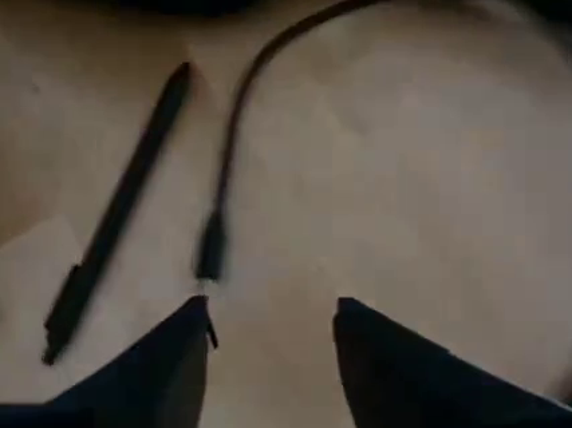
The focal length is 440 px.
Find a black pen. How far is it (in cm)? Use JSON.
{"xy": [118, 213], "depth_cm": 19.5}
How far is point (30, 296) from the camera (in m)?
0.191
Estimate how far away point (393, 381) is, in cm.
7.5
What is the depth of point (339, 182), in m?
0.193
